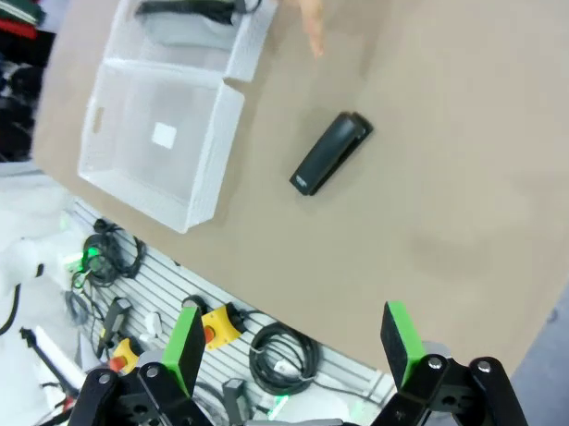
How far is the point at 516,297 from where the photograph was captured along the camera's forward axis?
342 millimetres

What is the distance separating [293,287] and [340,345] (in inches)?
4.20

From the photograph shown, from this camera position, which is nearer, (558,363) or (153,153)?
(153,153)

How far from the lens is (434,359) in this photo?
0.091 metres

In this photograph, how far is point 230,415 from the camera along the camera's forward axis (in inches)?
26.92

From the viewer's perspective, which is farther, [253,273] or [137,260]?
[137,260]

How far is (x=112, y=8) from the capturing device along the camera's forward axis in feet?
1.904

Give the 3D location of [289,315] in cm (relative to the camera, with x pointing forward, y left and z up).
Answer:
(47.6, -0.7, -15.0)

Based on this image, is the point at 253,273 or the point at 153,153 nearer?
the point at 253,273

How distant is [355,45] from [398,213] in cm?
22.2

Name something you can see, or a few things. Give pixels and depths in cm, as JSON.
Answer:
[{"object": "black stapler", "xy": [331, 153], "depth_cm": 38.2}, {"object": "grey waist bag", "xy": [176, 26], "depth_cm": 44.3}]

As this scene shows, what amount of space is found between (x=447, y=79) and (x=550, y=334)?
4.363 feet

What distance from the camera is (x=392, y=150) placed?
39.1cm

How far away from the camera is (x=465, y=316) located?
1.222 ft

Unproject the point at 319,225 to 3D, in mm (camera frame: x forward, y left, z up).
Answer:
(442, -46, -16)

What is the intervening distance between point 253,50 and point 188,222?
25.1 cm

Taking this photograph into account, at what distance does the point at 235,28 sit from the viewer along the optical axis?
406mm

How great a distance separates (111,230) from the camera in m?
0.804
